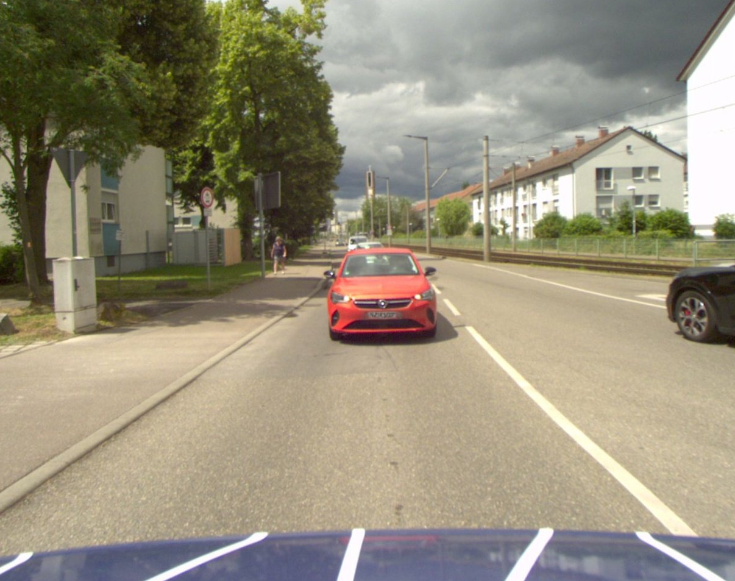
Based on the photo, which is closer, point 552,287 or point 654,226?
point 552,287

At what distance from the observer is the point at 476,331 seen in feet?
32.4

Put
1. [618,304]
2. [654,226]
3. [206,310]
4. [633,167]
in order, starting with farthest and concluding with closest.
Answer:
[633,167]
[654,226]
[206,310]
[618,304]

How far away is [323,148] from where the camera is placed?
102 feet

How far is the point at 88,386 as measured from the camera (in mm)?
6567

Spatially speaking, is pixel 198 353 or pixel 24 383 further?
pixel 198 353

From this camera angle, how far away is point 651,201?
5425 cm

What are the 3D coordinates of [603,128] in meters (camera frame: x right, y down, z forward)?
(24.49, -16.85, 56.84)

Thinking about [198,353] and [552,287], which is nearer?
[198,353]

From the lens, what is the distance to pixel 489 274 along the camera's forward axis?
22030 mm

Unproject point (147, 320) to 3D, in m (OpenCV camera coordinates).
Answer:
(-4.59, 0.61, 11.58)

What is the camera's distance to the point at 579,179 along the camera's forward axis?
53769 mm

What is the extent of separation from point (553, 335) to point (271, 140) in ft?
86.5

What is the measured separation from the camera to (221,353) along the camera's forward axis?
8.52 meters

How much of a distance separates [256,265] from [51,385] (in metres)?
23.5

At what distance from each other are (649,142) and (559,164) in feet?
27.8

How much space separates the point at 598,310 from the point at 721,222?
25521 mm

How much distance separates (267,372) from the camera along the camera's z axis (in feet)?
24.4

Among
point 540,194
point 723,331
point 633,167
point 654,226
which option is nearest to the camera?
point 723,331

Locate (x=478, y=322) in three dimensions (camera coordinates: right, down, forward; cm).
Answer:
(216, 59, 1089)

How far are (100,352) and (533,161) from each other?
74.7 m

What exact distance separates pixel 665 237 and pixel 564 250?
709 centimetres

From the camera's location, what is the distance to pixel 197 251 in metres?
28.0
